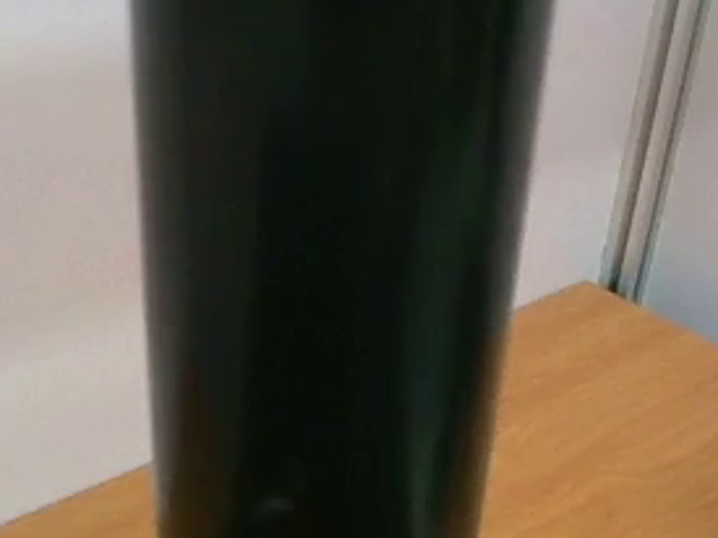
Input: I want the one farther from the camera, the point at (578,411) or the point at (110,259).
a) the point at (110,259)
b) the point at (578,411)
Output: b)
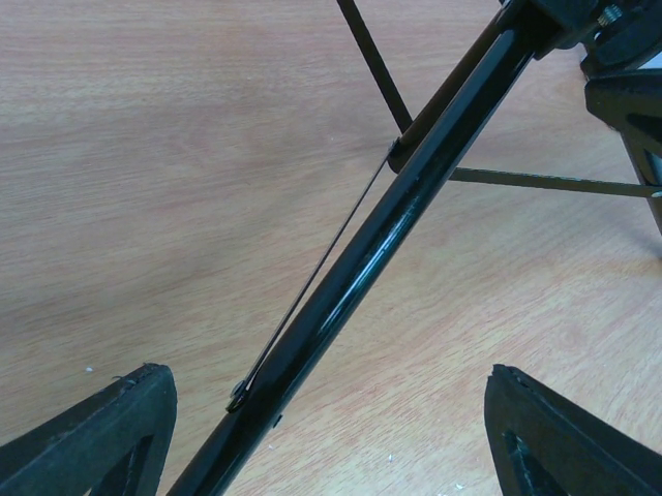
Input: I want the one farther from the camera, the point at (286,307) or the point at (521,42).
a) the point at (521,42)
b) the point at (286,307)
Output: b)
